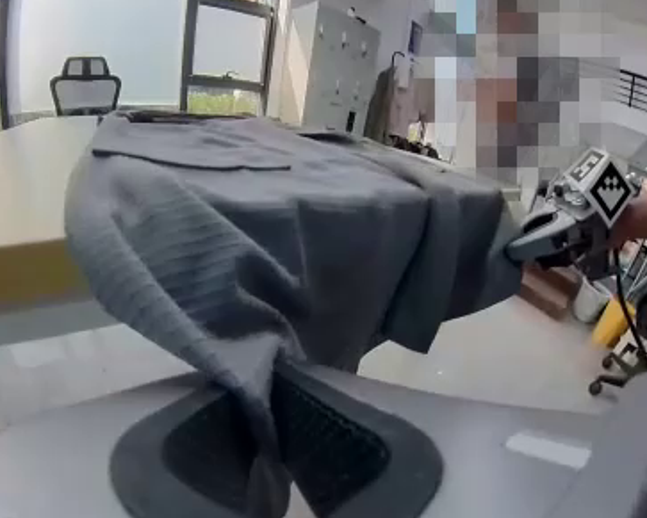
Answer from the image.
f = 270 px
The point at (x=348, y=64) and the point at (x=380, y=104) differ in depth, and the closer of them is the point at (x=348, y=64).
The point at (x=200, y=4) and the point at (x=348, y=64) are 1.56 m apart.
From the point at (x=104, y=29) to the point at (x=335, y=54) it is 2.14 m.
The distance from the camera to the point at (x=200, y=4) comes out to 1.69 m.
Seen from the camera, the point at (x=335, y=54) lies at a depth of 2.12 m.
